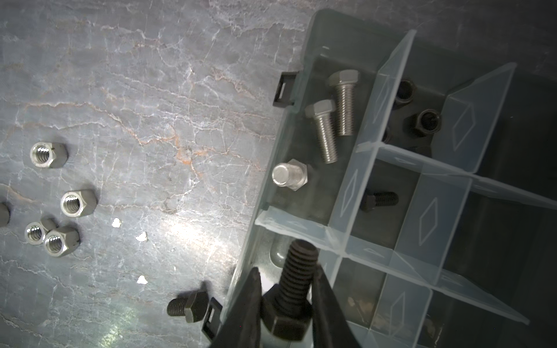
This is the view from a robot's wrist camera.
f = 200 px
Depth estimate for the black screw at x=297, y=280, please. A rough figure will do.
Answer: 0.08 metres
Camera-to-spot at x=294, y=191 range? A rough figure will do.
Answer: 0.19 metres
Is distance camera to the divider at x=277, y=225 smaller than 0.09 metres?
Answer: no
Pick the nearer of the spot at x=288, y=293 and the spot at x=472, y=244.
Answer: the spot at x=288, y=293
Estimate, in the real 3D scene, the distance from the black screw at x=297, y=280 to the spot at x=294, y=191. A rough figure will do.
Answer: 0.10 metres
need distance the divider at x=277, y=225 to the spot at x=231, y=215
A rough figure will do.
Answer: 0.07 metres
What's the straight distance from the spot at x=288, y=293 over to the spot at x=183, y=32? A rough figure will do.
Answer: 0.23 metres
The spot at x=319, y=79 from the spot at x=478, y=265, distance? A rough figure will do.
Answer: 0.20 metres
